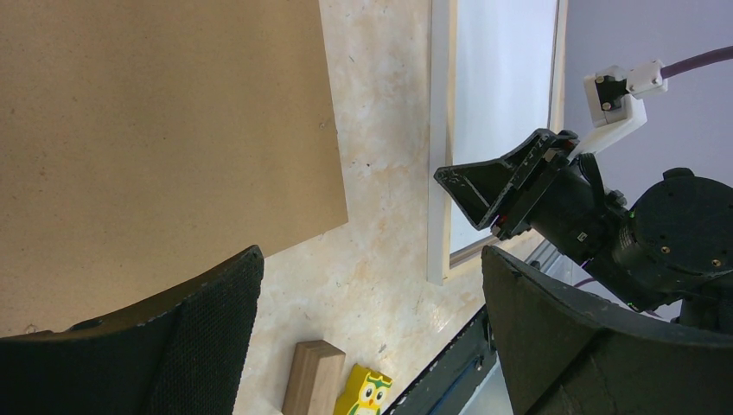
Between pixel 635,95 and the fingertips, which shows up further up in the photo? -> pixel 635,95
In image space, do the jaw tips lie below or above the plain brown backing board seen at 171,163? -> below
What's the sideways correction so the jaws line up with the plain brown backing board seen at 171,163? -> 11.6 cm to the left
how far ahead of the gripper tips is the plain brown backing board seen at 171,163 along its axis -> ~7.6 cm
